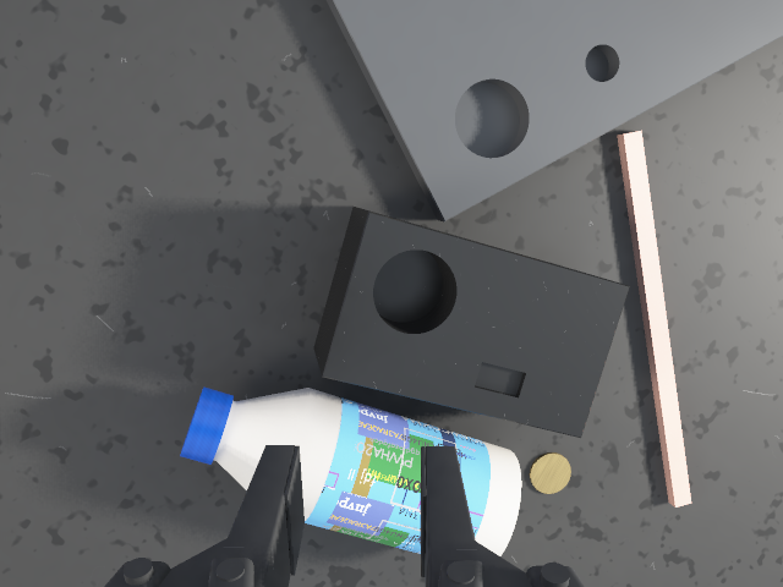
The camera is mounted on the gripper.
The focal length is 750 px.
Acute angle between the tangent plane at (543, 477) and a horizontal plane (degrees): 0
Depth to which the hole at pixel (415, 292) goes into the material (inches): 1.0
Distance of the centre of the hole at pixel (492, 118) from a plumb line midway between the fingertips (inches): 4.8
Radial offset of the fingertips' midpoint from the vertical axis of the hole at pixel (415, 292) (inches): 1.7
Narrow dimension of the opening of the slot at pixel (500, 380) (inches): 0.4
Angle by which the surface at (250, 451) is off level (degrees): 28
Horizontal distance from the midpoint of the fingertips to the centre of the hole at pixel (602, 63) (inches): 6.9
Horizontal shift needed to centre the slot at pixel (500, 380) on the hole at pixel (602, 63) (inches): 5.7
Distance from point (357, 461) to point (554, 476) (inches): 4.8
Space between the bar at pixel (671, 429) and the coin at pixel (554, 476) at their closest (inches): 2.0
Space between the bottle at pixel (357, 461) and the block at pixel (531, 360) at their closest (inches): 0.5
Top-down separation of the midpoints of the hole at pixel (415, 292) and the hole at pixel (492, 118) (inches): 3.2
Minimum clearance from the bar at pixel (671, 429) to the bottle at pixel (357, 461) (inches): 3.4
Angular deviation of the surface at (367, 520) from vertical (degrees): 66
